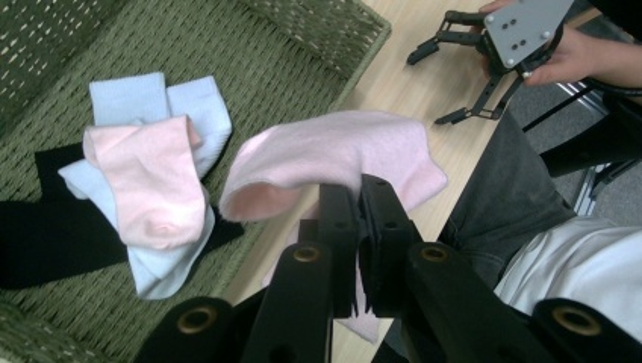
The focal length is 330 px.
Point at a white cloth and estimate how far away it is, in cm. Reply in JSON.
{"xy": [576, 263], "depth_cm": 41.1}
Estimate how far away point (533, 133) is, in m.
1.281
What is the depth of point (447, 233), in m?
0.559
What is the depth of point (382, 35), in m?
0.276
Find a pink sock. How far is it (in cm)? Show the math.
Position in the image: (141, 155)
Opposite edges: (139, 126), (153, 247)
Size in pixels = sqrt((153 - 139)^2 + (247 - 126)^2) = 122 px
True size: about 10.7 cm
Distance from the camera = focal length * true size / size in pixels = 330 * 10.7 / 122 = 28.9 cm
